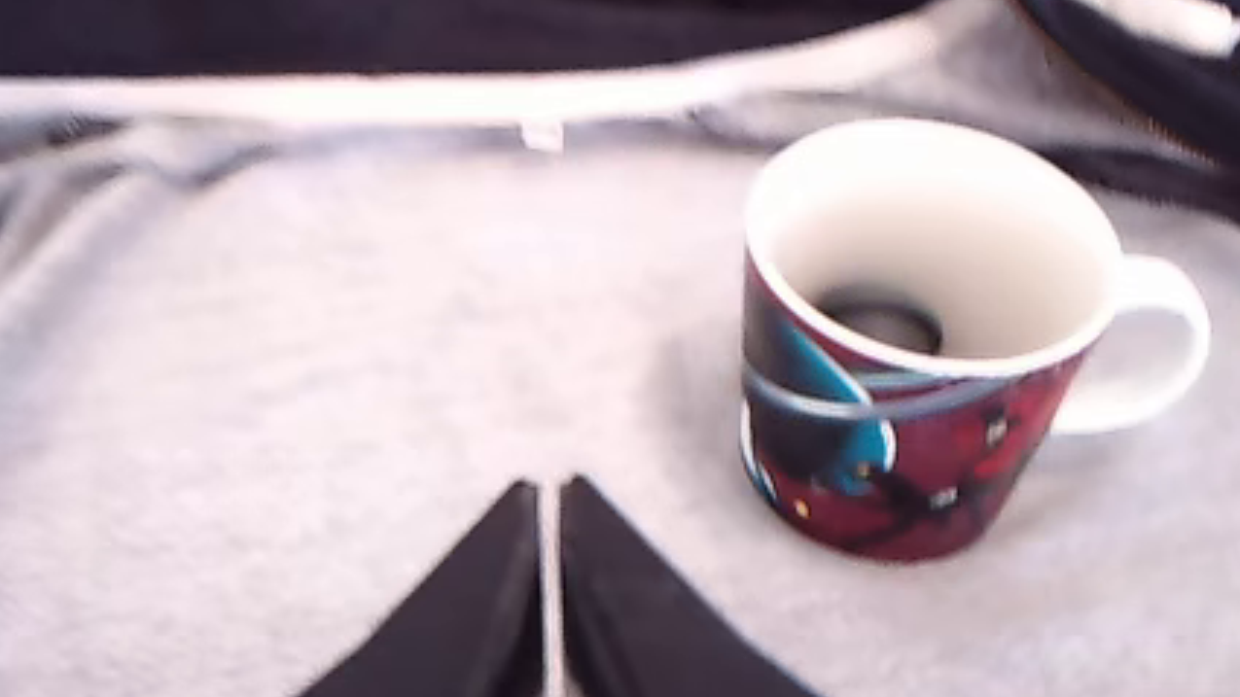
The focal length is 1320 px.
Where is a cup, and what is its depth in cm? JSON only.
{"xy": [935, 281], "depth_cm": 35.2}
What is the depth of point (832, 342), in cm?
28.1
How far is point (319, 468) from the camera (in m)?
0.346
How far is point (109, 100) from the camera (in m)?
0.423
